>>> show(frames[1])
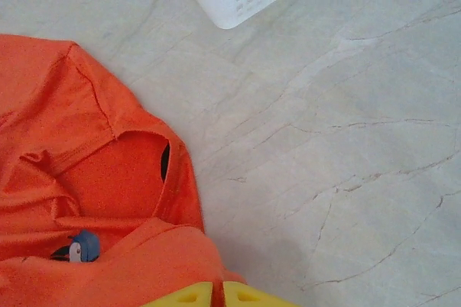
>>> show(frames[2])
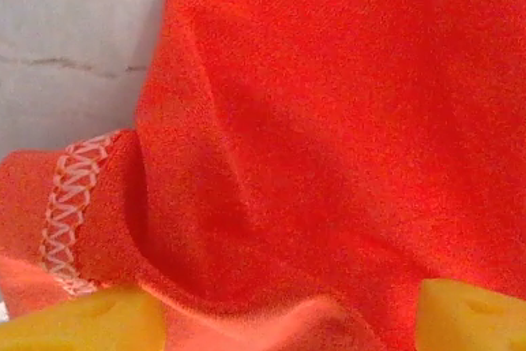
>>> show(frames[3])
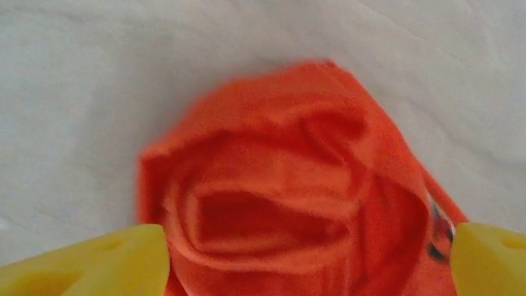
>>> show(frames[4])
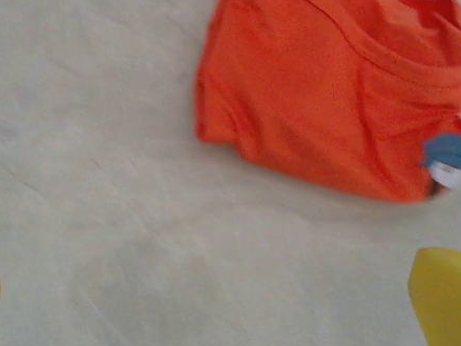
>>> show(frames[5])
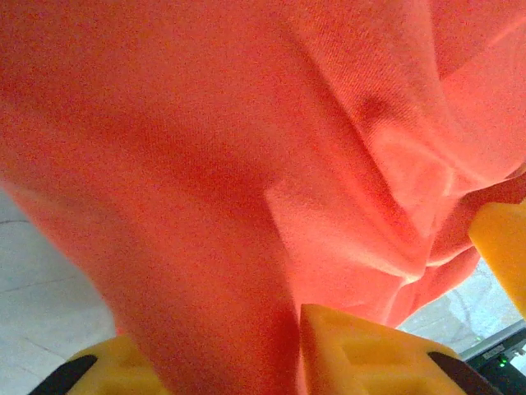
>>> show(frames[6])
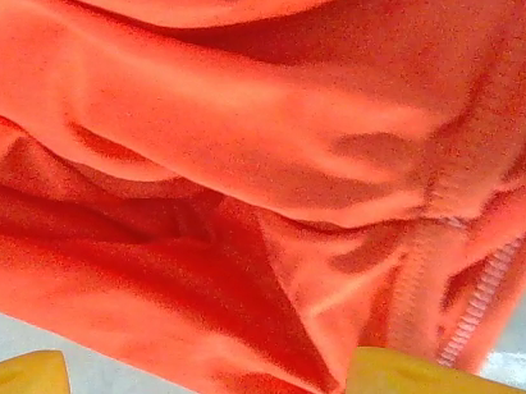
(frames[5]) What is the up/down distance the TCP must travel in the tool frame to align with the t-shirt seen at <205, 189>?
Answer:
Up: 1.6 inches
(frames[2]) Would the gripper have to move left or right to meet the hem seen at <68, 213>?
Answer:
Left
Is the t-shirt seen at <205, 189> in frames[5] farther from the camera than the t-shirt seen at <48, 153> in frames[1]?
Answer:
No
